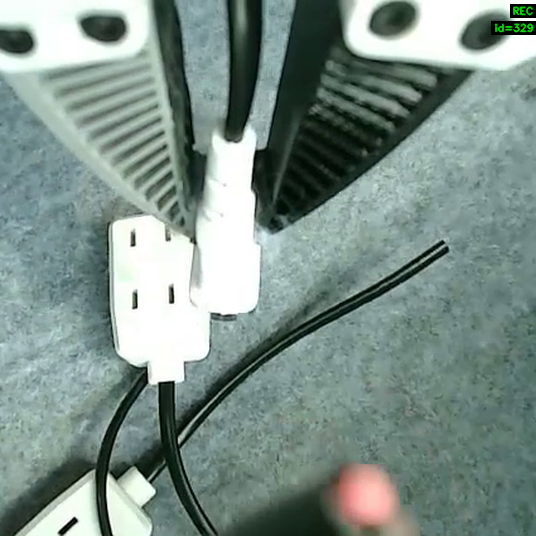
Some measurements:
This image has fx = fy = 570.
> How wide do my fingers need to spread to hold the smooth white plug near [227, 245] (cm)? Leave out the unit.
1.3
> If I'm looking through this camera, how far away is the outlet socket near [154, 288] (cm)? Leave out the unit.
18.6
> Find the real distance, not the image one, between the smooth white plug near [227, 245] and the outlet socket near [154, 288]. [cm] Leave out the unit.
6.4
